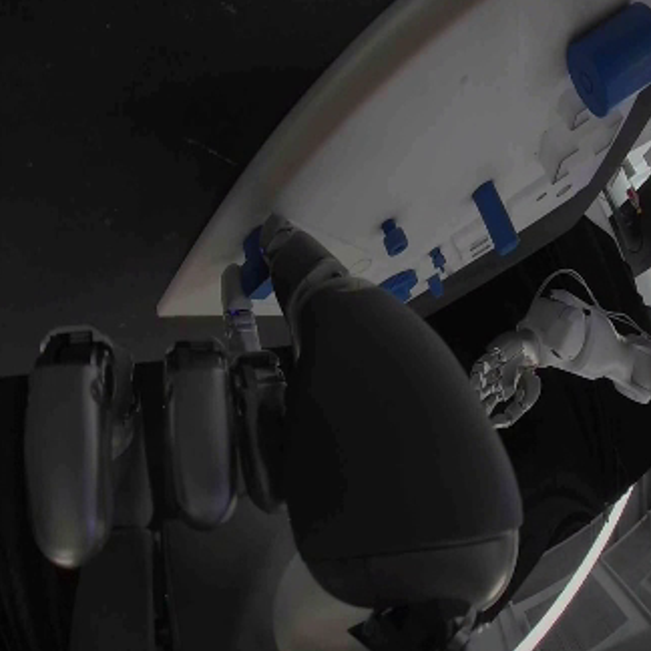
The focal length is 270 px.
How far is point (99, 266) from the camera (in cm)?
11.6
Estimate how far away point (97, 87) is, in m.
0.055
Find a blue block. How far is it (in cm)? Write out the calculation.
Location: (487, 197)
Edges: (481, 186), (510, 250)
Span in the image = √((510 - 481)² + (250 - 186)²) = 70 px
Real span ≈ 3.7 cm
Depth = focal length × real span / span in the image = 270 × 3.7 / 70 = 14.3 cm
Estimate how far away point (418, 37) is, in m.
0.062
